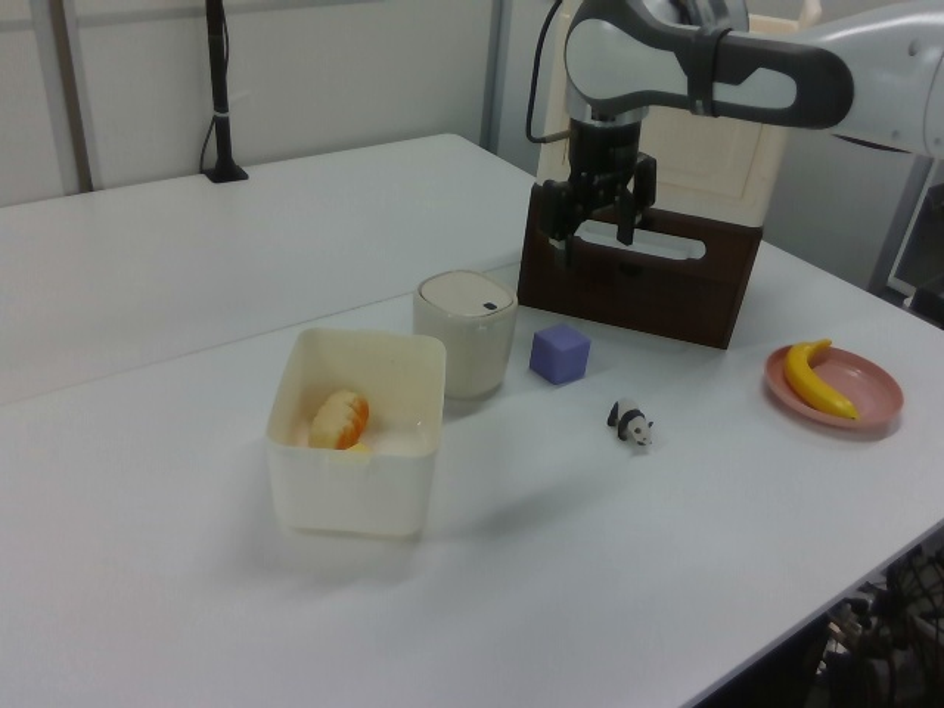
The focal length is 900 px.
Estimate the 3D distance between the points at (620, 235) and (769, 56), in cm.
40.7
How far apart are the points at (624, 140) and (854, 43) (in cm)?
30.7
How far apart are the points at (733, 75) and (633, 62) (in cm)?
8.8
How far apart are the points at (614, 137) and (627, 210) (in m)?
0.133
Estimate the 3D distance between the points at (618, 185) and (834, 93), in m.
0.348
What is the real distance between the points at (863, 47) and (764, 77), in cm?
6.8
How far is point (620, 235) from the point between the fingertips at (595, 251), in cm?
4.3
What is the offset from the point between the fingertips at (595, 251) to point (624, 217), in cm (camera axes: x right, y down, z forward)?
3.4, -3.9, 0.2
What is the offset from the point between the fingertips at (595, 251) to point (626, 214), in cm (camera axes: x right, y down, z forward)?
3.6, -4.2, -0.1
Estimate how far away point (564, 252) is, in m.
1.003
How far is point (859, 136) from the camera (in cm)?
67.2
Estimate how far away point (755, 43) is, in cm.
67.2
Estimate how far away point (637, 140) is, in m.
0.939
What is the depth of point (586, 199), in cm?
97.4
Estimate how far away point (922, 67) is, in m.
0.619
